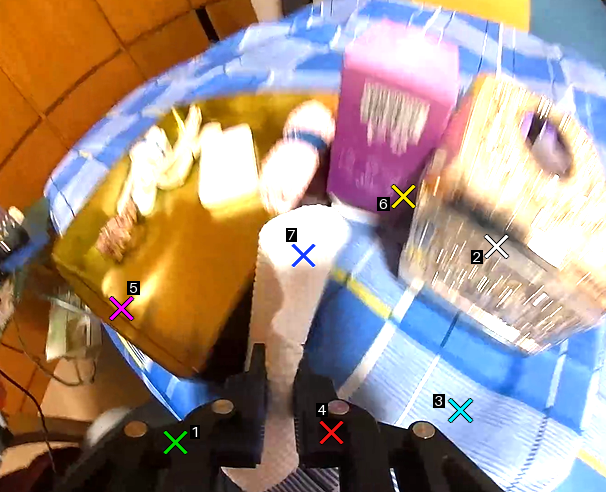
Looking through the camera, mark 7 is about 133 millimetres away.
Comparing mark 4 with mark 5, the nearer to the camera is mark 4.
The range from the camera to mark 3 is 126 millimetres.
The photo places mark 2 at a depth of 100 millimetres.
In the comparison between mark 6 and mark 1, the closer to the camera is mark 1.
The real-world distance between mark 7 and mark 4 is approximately 83 millimetres.
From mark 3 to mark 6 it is 140 millimetres.
